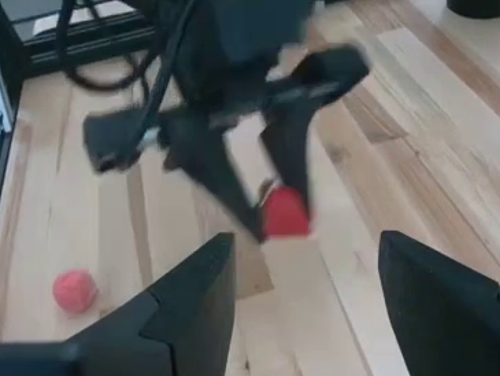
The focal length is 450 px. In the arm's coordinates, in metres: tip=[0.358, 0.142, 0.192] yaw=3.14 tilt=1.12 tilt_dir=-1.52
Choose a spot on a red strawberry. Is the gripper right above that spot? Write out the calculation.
Red strawberry: at (286, 221)
Going straight down, the gripper lands: below the image
Gap right in the image ~ -0.010 m
Gap up in the image ~ 0.093 m
Image right, in the arm's axes = (cos(yaw), sin(yaw)) = (cos(3.14), sin(3.14)) = (-1.000, 0.002)
Image up, in the arm's axes = (-sin(yaw), cos(yaw)) = (-0.002, -1.000)
Move = gap right * image right + gap up * image up = -0.010 * (-1.000, 0.002) + 0.093 * (-0.002, -1.000) = (0.010, -0.093) m
New position = tip + move = (0.358, 0.142) + (0.010, -0.093) = (0.368, 0.049) m
Distance to move = sqrt(0.010**2 + (-0.093)**2) = 0.094 m
Lined up (within 0.02 m)? 0.094 >= 0.02, so no
